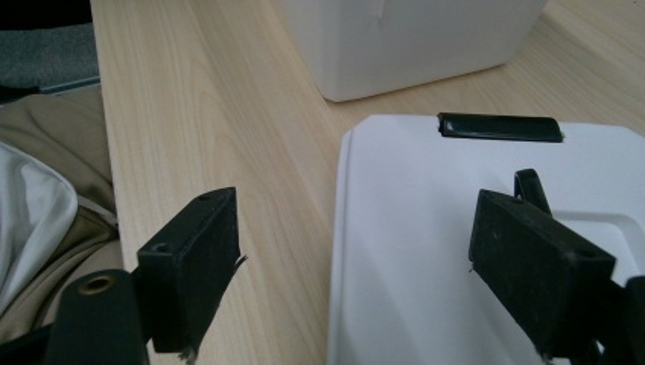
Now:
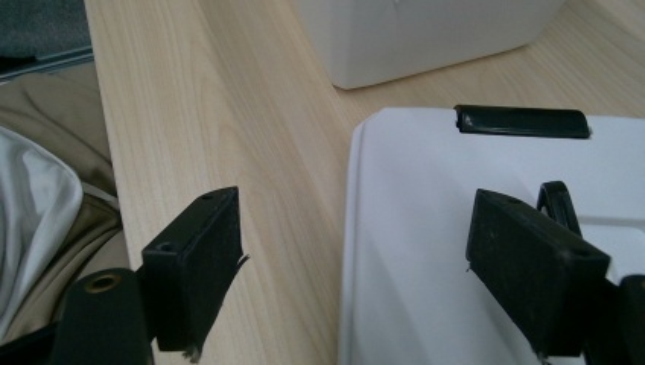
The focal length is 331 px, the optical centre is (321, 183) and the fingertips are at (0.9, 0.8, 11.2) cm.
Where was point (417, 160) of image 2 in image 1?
[403, 162]
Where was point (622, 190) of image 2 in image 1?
[596, 188]
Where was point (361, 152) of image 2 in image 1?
[349, 154]
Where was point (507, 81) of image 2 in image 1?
[486, 95]
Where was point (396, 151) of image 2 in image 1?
[383, 153]
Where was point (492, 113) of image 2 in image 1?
[471, 119]
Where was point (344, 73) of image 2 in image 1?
[334, 85]
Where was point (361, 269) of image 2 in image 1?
[349, 267]
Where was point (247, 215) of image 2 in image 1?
[241, 216]
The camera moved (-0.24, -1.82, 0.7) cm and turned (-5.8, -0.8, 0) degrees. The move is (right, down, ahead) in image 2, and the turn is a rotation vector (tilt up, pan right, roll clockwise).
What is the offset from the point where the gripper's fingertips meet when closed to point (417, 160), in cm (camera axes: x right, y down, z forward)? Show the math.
Same point in image 1: (403, 162)
Lens distortion: small
Without the rotation = (403, 162) rotated by (5.8, 0.8, 0) degrees = (409, 128)
Parallax in y = 128 - 160 = -32 px
Pixels from centre = 128 - 183 = -55 px
Depth = (focal length * move down - pixels from centre * move ahead) / parallax = (331 * (-1.82) - (-55) * 0.7) / (-32) = (-602.42 - (-38.5)) / (-32) = -563.92 / (-32) = 17.6 cm
Right of the camera = (x - centre x) * depth / focal length = (417 - 321) * 17.6 / 331 = 5.1 cm
Down from the camera = (y - centre y) * depth / focal length = (160 - 183) * 17.6 / 331 = -1.2 cm
Offset = (right, down, depth) - fingertips = (5.1, -1.2, 17.6) - (0.9, 0.8, 11.2) = (4.2, -2.0, 6.4) cm
Between the fingers? no
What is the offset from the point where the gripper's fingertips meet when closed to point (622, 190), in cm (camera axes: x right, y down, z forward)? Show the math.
Same point in image 1: (596, 188)
Lens distortion: small
Without the rotation = (596, 188) rotated by (5.8, 0.8, 0) degrees = (605, 154)
Parallax in y = 154 - 190 = -36 px
Pixels from centre = 154 - 183 = -29 px
Depth = (focal length * move down - pixels from centre * move ahead) / parallax = (331 * (-1.82) - (-29) * 0.7) / (-36) = (-602.42 - (-20.3)) / (-36) = -582.12 / (-36) = 16.2 cm
Right of the camera ≈ 14.9 cm
Down from the camera ≈ 0.4 cm
Offset = (right, down, depth) - fingertips = (14.9, 0.4, 16.2) - (0.9, 0.8, 11.2) = (14.0, -0.4, 5.0) cm
Between the fingers? no
